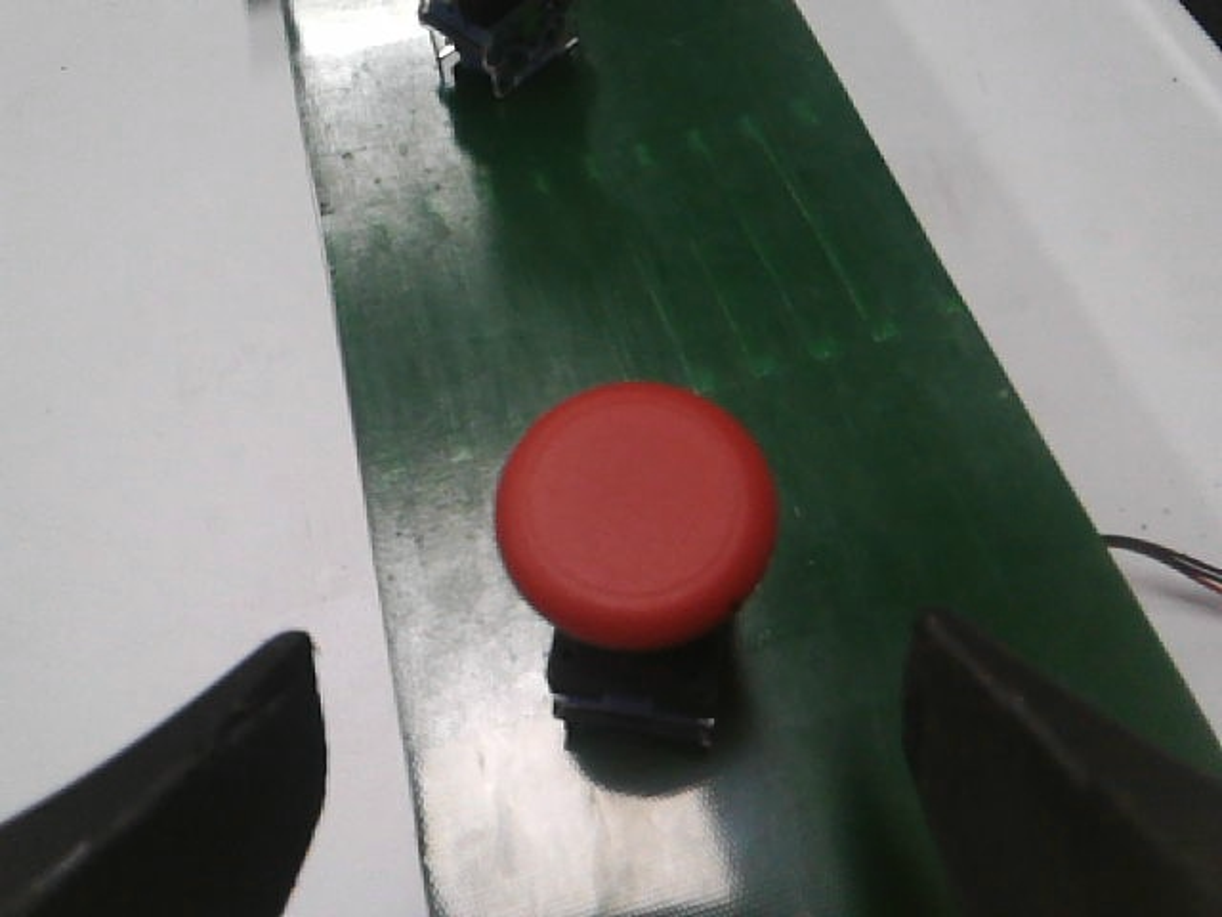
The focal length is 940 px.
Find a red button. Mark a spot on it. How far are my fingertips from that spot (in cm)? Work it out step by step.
Where the fingertips would meet: at (629, 695), depth ≈ 11.7 cm
Red button: at (634, 495), depth ≈ 13.1 cm
Ahead = object depth − fingertip depth = 13.1 − 11.7 = 1.4 cm
Right of the fingertips ≈ 0.1 cm
Down from the fingertips ≈ -2.4 cm
Straight-line distance = √(ahead² + right² + down²) = √(1.4² + 0.1² + (-2.4)²) = 2.8 cm
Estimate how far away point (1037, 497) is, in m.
0.199
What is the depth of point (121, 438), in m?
0.304
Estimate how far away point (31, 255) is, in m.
0.343
